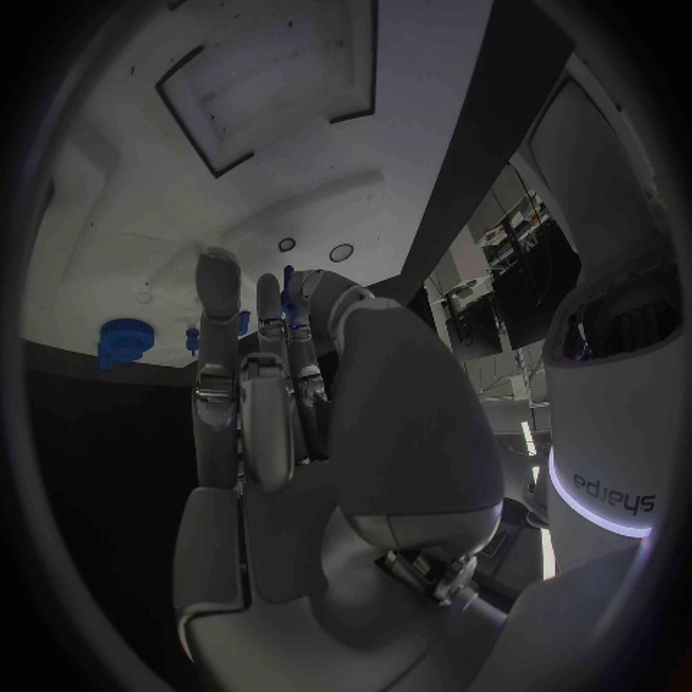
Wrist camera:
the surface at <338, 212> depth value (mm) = 118
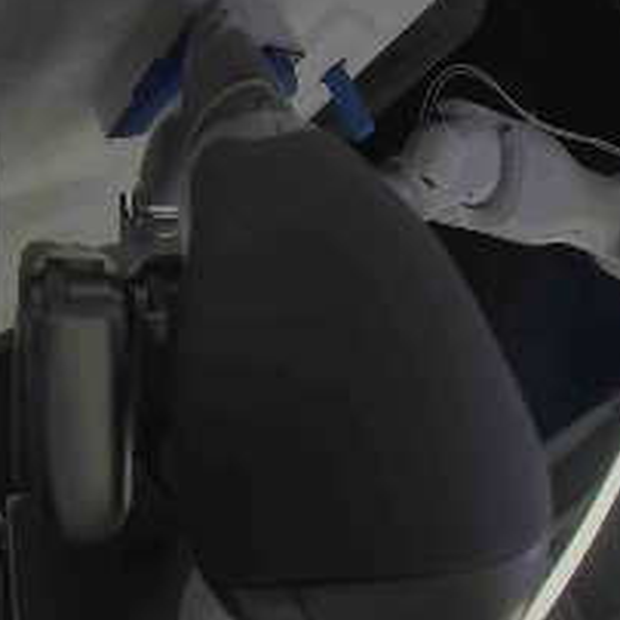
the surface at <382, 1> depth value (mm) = 229
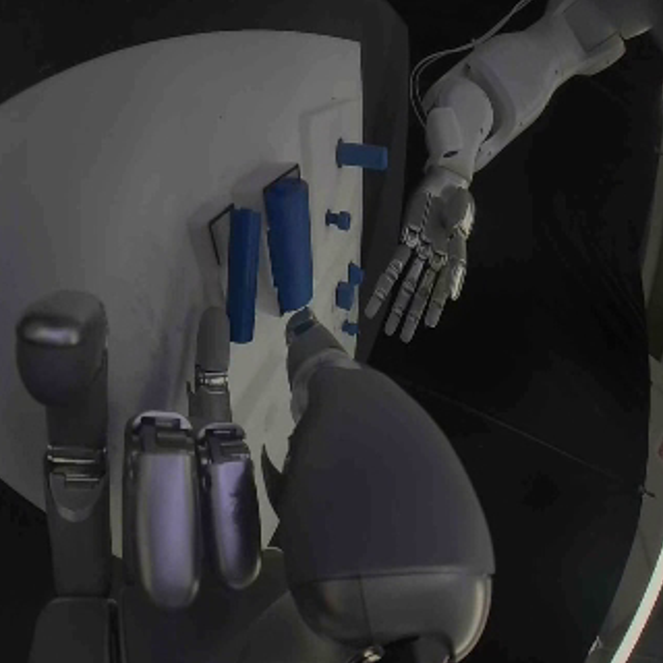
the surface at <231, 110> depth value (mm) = 125
